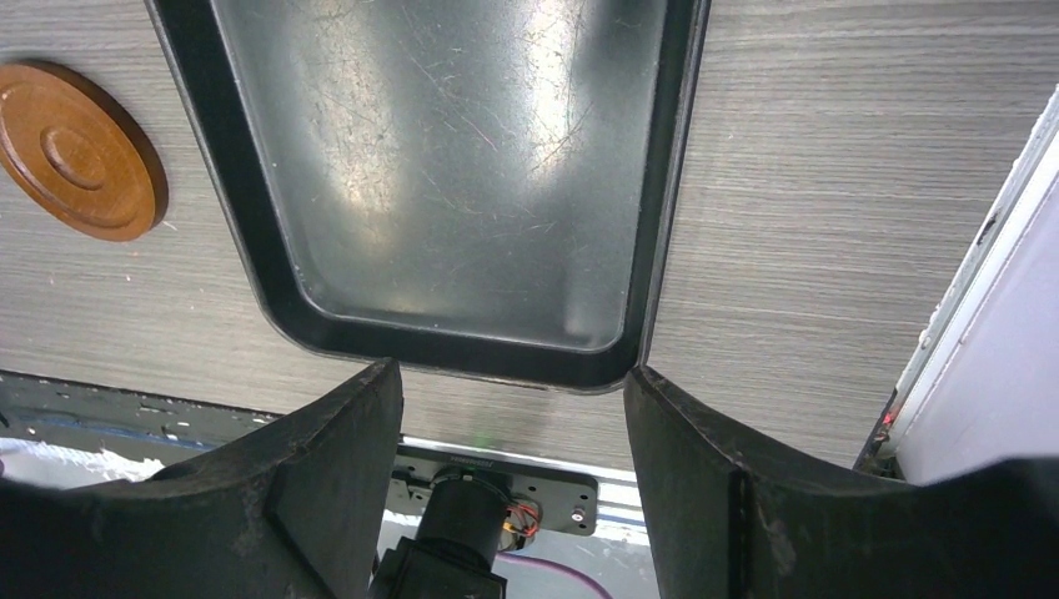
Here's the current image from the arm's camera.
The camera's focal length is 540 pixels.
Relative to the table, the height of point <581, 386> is 23 millimeters.
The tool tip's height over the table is 148 millimeters.
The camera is 253 millimeters above the table.
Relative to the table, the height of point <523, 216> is 0 millimeters.
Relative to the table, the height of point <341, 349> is 21 millimeters.
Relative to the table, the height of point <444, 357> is 16 millimeters.
